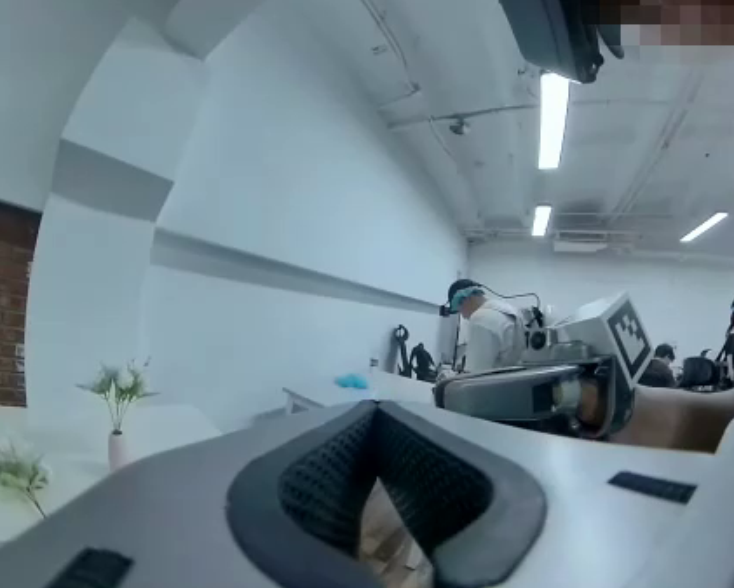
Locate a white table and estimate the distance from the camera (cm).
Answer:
(164, 430), 76.3 cm

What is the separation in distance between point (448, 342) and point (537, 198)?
2733 mm

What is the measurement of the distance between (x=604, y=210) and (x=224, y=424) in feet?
17.825

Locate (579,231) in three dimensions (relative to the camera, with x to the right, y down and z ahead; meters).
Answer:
(3.697, -1.057, 3.765)

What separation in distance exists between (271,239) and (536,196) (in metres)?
3.892

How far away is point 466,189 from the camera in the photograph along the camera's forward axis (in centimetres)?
339.7

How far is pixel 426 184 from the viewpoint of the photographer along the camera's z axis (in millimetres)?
3231

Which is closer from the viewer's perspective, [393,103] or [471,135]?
[393,103]

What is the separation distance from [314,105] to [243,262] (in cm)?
113.4

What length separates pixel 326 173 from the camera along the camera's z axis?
1.679 meters

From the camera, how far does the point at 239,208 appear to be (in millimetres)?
1186

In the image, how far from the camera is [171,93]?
67.5 centimetres

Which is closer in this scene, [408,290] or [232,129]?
[232,129]

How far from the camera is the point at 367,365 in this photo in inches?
101.13

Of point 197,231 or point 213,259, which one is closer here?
point 197,231

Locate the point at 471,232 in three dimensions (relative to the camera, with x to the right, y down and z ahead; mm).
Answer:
(2029, -1176, 4828)

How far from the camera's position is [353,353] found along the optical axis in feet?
7.690

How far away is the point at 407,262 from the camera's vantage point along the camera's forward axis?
2848 mm
